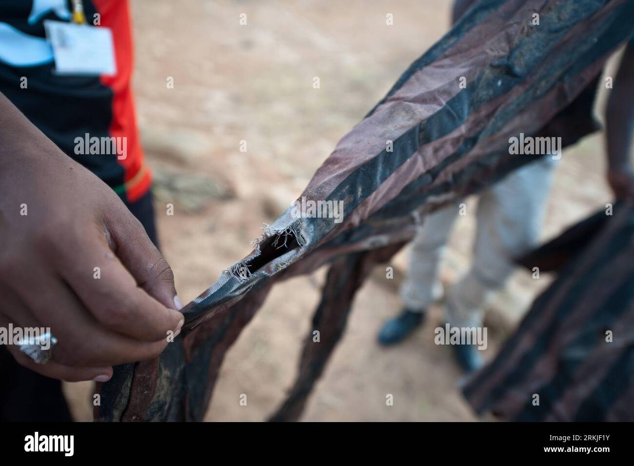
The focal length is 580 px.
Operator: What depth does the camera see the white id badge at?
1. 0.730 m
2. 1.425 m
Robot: 1
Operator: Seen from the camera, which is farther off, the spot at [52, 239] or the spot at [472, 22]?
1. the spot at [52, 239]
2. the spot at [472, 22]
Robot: 2
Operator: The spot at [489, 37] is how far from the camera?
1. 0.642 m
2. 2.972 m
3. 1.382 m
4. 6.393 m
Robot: 1
